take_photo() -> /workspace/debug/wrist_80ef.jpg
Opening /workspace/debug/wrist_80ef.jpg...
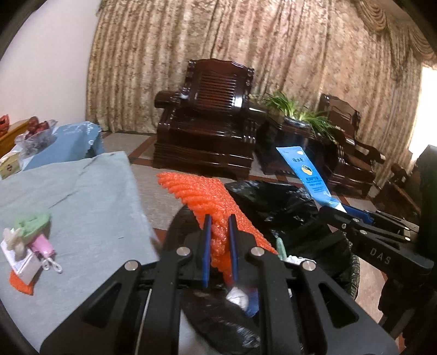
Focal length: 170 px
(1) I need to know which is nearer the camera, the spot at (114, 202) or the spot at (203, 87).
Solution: spot at (114, 202)
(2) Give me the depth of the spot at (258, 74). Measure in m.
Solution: 1.62
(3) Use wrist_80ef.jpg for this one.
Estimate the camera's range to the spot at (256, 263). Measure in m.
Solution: 0.07
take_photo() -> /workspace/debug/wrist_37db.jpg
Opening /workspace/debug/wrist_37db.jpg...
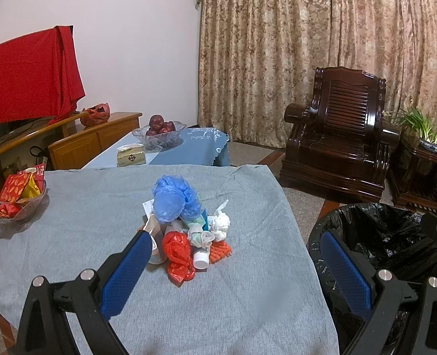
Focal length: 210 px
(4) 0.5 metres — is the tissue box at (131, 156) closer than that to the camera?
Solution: no
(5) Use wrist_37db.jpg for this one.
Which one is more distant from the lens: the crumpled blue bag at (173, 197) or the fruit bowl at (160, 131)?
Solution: fruit bowl
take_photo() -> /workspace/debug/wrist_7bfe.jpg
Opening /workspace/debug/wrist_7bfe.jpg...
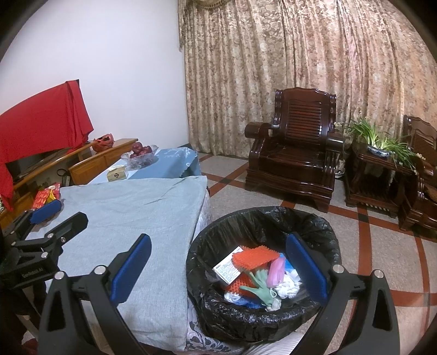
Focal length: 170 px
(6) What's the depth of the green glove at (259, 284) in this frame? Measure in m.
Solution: 0.34
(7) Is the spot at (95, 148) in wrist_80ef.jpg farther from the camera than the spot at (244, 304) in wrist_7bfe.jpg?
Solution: yes
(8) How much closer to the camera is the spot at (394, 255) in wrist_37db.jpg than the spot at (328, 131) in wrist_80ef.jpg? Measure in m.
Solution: 1.06
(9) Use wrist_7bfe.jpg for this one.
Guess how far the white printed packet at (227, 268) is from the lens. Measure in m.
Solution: 0.36
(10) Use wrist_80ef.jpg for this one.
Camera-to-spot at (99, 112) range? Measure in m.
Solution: 1.78
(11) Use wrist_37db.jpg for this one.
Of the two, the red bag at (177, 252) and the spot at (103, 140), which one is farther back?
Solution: spot at (103, 140)
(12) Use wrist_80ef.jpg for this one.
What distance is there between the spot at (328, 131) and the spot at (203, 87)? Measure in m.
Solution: 1.36
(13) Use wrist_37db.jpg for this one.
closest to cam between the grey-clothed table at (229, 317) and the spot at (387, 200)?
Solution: grey-clothed table at (229, 317)
